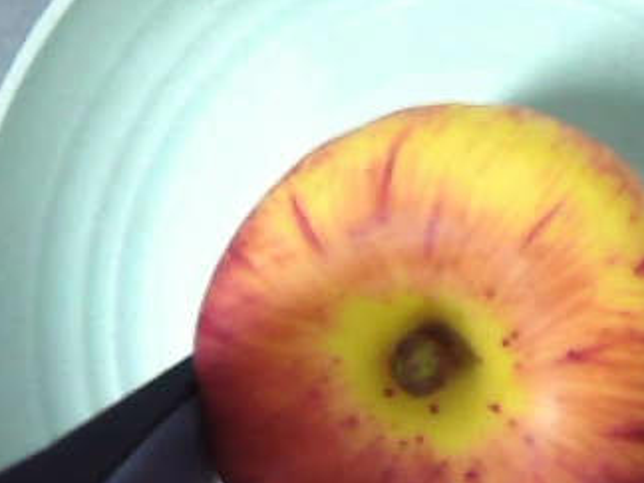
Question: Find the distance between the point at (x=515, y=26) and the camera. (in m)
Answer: 0.177 meters

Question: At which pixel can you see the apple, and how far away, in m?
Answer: (x=450, y=360), 0.110 meters

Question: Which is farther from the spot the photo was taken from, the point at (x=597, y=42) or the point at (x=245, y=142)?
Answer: the point at (x=245, y=142)

